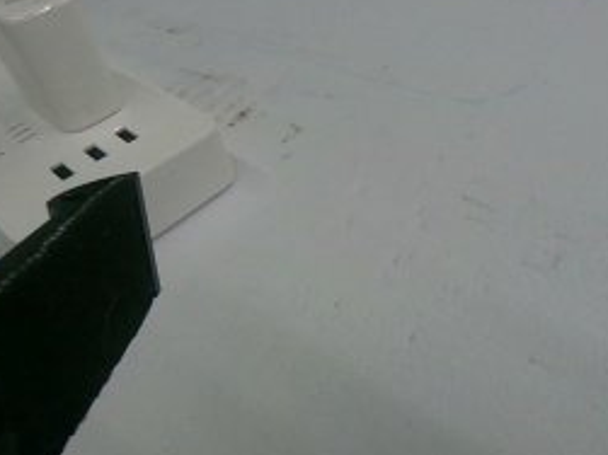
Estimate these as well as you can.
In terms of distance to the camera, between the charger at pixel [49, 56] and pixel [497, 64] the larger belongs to pixel [497, 64].
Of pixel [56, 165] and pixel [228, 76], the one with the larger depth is pixel [228, 76].
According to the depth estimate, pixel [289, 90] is 286 millimeters from the camera.
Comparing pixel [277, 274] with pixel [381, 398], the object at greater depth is pixel [277, 274].
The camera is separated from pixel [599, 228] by 188 millimeters.
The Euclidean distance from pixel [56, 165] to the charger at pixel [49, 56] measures 41 millimeters.
